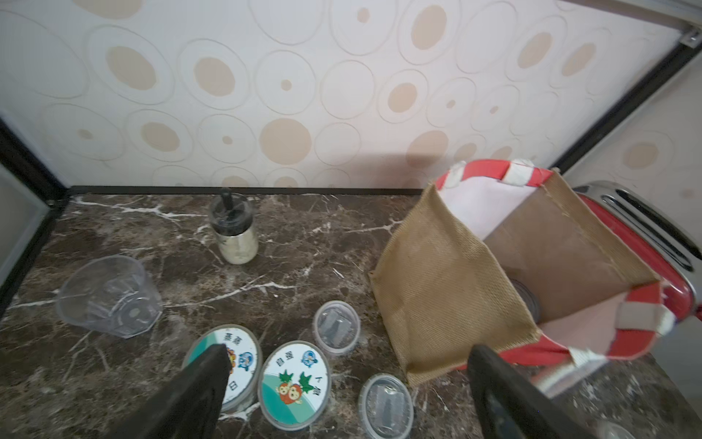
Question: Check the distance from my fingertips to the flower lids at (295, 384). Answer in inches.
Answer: About 9.2 inches

